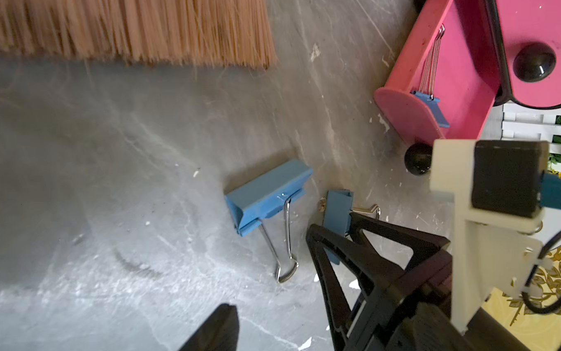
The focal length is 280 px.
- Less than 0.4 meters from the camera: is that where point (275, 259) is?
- yes
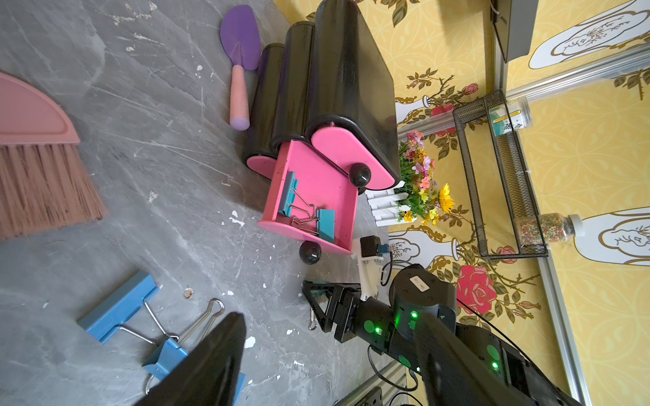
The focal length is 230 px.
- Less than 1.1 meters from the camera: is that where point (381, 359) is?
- yes
